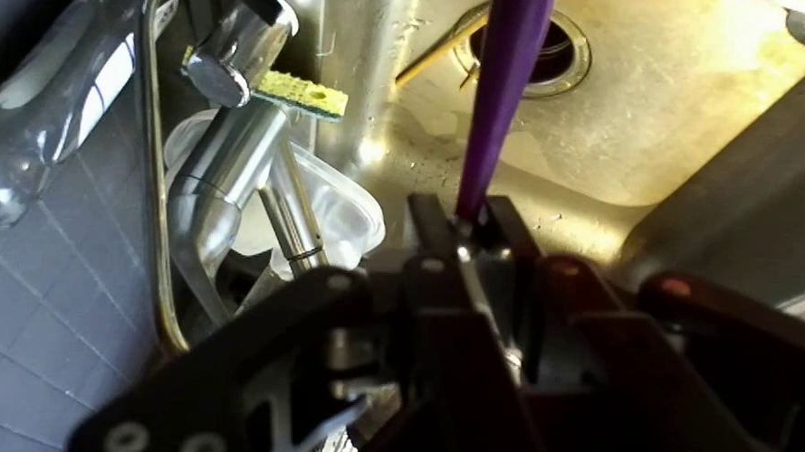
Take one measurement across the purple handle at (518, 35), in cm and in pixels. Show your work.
Real size ≈ 1.3 cm
Edge pixels: (486, 25), (544, 43)
Apparent size = √((544 − 486)² + (43 − 25)²) = 61 px
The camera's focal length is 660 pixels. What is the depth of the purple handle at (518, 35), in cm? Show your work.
Distance from the camera = focal length × real size ÷ apparent size = 660 × 1.3 ÷ 61 = 14.1 cm
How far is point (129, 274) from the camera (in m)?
0.73
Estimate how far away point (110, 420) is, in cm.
8.9
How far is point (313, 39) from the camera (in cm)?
44.8
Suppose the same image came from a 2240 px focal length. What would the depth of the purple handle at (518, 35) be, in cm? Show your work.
Distance from the camera = focal length × real size ÷ apparent size = 2240 × 1.3 ÷ 61 = 47.7 cm
